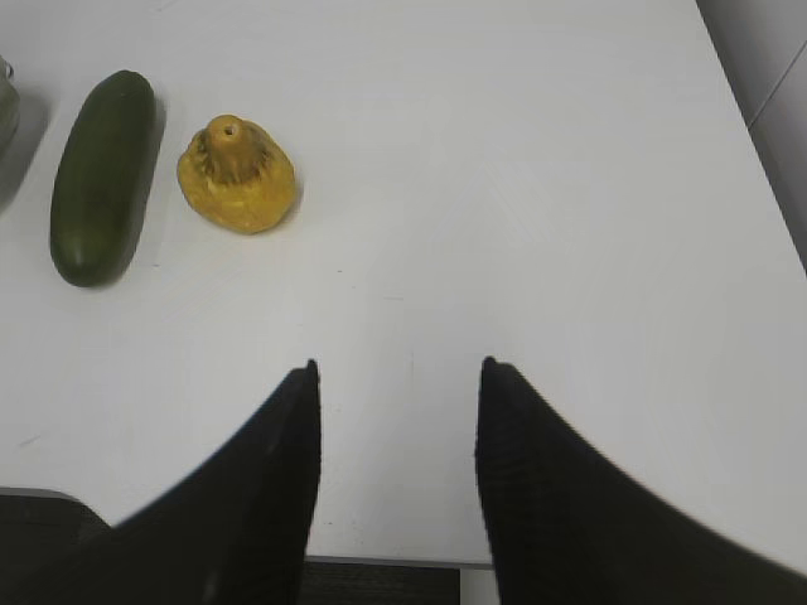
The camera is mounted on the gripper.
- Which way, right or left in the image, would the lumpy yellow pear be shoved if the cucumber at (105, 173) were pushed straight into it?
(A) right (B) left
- A
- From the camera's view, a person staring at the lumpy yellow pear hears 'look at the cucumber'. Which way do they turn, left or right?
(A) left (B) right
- A
